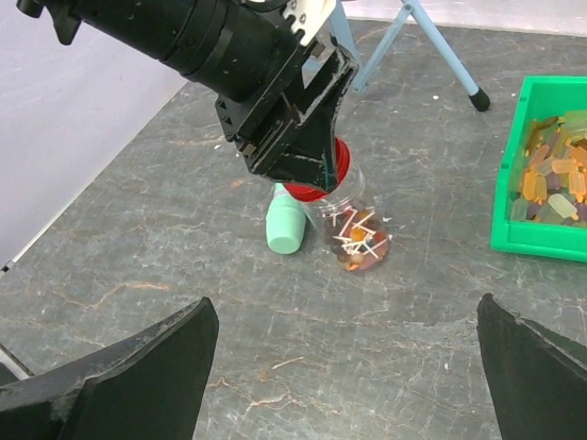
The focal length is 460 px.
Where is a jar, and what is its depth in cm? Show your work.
Pixel: (341, 213)
Edge pixels: (316, 229), (370, 193)
Span in pixels = sqrt((370 - 316)**2 + (229 - 193)**2) = 65 px
Physical span ~ 6.1 cm
Depth = focal length * physical span / span in pixels = 460 * 6.1 / 65 = 43.2 cm
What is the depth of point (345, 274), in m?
0.495
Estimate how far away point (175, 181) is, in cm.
66.7
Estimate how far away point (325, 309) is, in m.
0.479
